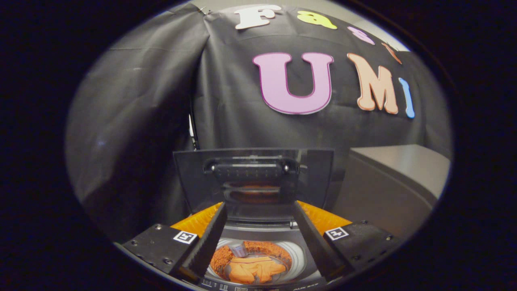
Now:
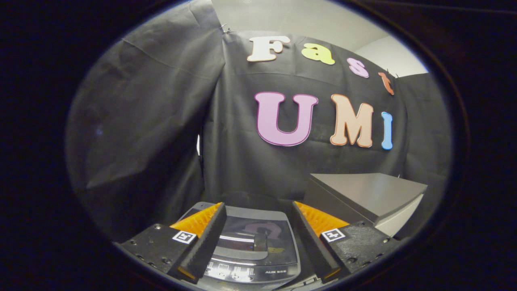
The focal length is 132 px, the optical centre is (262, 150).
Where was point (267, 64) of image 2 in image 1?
[260, 29]
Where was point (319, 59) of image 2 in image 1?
[319, 23]
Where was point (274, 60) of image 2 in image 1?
[268, 24]
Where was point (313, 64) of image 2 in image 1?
[314, 27]
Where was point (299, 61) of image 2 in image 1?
[298, 24]
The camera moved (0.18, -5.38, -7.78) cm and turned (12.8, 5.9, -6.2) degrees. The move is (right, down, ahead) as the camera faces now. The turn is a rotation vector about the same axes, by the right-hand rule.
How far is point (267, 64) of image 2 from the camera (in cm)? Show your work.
Match in image 1: (260, 29)
Lens distortion: too large to triangulate
Depth by eye ~ 51.5 cm
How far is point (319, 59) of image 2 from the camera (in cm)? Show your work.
Match in image 1: (319, 23)
Lens distortion: too large to triangulate
Depth by eye ~ 51.8 cm
